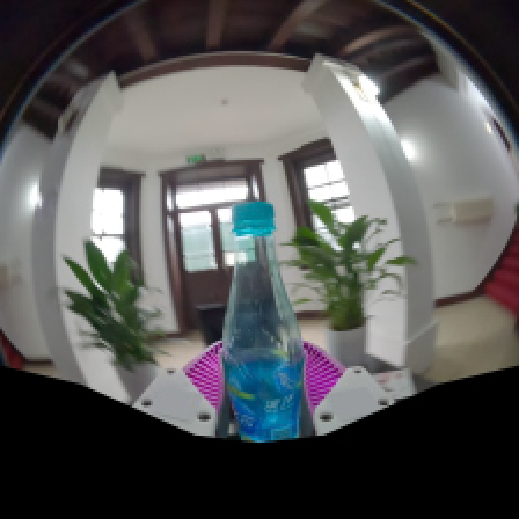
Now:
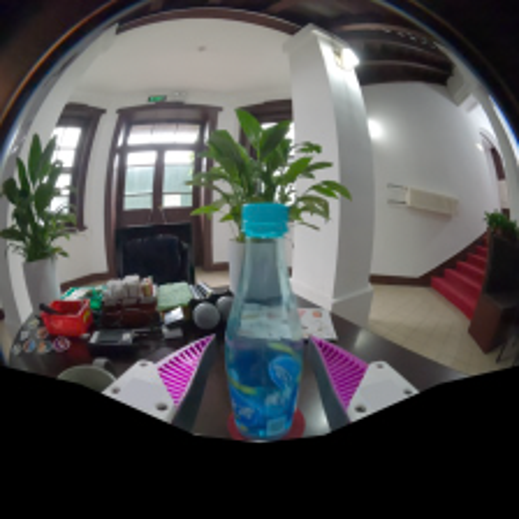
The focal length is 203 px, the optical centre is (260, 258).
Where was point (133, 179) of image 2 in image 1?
[191, 241]
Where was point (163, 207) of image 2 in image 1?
[227, 265]
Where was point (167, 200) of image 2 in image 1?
[230, 258]
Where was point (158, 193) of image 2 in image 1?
[219, 252]
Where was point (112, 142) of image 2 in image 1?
[161, 206]
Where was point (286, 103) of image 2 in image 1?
[324, 142]
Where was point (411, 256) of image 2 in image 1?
[465, 270]
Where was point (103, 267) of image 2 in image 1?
[173, 328]
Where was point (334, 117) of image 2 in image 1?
[381, 167]
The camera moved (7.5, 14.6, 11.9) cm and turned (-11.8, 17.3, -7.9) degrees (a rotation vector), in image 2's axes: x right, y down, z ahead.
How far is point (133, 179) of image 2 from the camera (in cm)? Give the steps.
In image 1: (191, 241)
Lens distortion: too large to triangulate
Depth ≈ 296.2 cm
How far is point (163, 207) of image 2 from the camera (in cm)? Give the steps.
In image 1: (227, 265)
Lens distortion: too large to triangulate
Depth ≈ 340.4 cm
